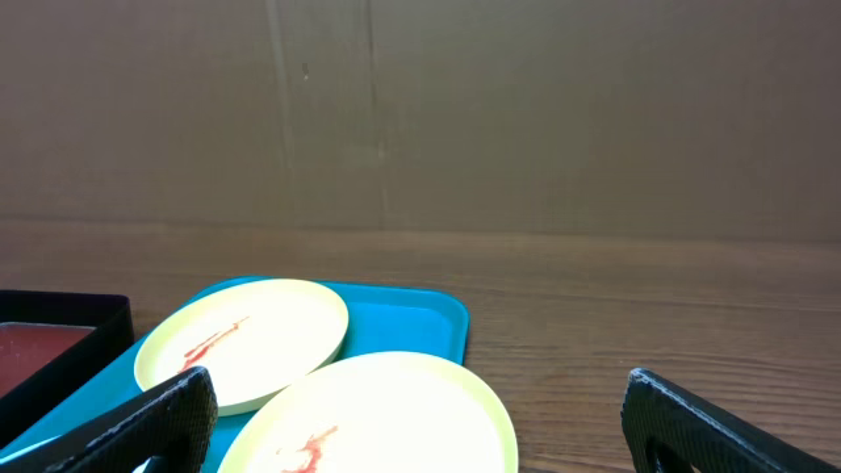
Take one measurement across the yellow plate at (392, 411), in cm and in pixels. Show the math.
Physical size ≈ 17.3 cm
Edges: (258, 412), (506, 412)
Size in pixels = 506 − 258 = 248 px
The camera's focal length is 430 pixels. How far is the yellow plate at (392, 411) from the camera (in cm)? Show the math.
Depth = focal length × physical size / size in pixels = 430 × 17.3 / 248 = 30.0 cm
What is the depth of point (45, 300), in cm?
44.2
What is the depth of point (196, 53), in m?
0.605
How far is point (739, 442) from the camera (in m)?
0.062
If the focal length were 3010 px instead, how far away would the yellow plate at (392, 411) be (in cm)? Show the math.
Depth = focal length × physical size / size in pixels = 3010 × 17.3 / 248 = 210.0 cm
